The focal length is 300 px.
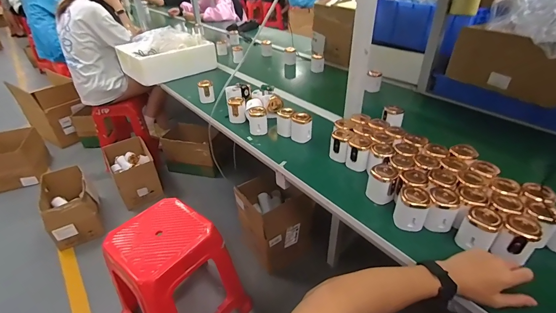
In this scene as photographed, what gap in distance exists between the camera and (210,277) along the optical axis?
1.328 meters

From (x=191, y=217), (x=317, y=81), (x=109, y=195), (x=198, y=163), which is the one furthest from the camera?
(x=109, y=195)

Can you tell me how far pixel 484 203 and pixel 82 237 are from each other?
5.541ft

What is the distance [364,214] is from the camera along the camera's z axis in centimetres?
79.0

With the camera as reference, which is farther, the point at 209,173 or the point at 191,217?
the point at 209,173

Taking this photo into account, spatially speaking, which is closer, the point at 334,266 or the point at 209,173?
the point at 334,266

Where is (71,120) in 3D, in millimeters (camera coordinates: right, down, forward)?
(-1507, -265, 2160)

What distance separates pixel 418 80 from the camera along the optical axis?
1.159 meters

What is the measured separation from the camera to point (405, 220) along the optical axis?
586 millimetres

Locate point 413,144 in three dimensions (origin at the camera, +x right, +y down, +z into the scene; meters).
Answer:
(0.332, -0.030, 0.725)

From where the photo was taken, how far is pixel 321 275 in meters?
1.286

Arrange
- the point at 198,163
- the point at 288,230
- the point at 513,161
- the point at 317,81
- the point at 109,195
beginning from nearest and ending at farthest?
the point at 513,161 → the point at 288,230 → the point at 317,81 → the point at 198,163 → the point at 109,195

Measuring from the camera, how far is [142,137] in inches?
72.39

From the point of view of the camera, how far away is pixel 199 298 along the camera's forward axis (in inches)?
46.62

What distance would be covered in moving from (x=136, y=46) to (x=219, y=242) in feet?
3.257

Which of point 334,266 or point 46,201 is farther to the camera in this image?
point 46,201

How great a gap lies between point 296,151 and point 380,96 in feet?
1.706

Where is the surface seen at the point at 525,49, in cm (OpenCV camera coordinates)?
(67.0, -28.9, 80.0)

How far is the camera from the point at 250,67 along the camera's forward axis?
5.416ft

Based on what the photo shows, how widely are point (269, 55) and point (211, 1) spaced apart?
137.3cm

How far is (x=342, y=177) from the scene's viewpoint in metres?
0.811

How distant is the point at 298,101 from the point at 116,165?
47.94 inches

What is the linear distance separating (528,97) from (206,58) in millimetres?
1229
